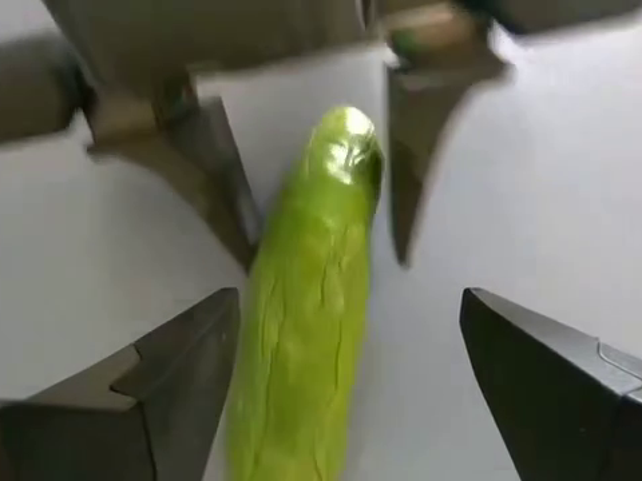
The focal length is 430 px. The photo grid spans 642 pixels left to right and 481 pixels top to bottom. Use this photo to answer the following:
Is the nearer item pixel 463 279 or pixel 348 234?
pixel 348 234

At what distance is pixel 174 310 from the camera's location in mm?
173

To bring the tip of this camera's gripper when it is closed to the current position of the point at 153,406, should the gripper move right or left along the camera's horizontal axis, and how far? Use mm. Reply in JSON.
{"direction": "left", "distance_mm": 35}

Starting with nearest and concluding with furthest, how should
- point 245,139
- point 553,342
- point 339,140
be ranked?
point 553,342
point 339,140
point 245,139

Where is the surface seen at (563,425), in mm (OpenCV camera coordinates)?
(40, 31, 71)

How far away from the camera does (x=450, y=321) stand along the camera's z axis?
0.170 metres

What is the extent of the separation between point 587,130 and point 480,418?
0.442 feet

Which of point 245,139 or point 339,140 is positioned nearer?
point 339,140

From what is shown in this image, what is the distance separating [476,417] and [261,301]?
0.094 m

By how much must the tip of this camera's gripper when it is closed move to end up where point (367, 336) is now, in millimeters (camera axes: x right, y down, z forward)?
(6, 19, 60)

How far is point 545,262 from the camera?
0.176 m

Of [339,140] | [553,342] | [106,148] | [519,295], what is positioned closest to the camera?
[553,342]

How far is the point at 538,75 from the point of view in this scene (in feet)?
0.655

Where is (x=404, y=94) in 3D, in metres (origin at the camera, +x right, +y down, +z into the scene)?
(0.025, -0.044, 0.129)

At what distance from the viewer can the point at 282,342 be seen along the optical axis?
0.416 ft

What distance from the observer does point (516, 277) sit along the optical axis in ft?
0.571

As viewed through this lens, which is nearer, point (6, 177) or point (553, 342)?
point (553, 342)

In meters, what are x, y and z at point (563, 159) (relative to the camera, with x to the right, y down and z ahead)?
(0.107, -0.036, 0.188)

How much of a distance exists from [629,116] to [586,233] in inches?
2.44

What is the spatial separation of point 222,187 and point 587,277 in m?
0.147

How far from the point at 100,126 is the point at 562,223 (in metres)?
0.175

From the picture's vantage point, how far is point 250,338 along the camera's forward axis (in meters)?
0.131

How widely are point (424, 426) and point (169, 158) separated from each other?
129 mm

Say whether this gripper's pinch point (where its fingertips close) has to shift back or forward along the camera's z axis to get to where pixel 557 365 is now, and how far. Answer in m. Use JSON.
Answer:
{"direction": "back", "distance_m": 0.037}

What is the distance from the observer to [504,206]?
7.19 inches

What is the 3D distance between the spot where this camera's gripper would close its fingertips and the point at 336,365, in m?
0.028

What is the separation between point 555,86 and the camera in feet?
0.649
